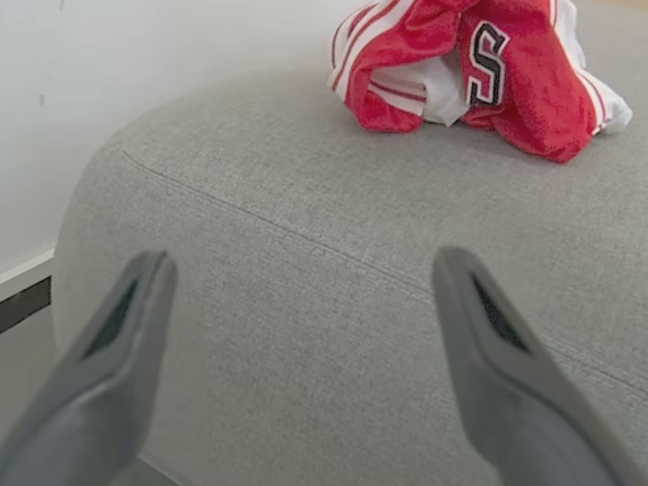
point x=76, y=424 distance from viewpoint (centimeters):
7.4
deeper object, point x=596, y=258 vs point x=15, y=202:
point x=15, y=202
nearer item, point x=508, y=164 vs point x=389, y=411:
point x=389, y=411
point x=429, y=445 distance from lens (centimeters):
33.8
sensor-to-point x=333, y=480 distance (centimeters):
37.5
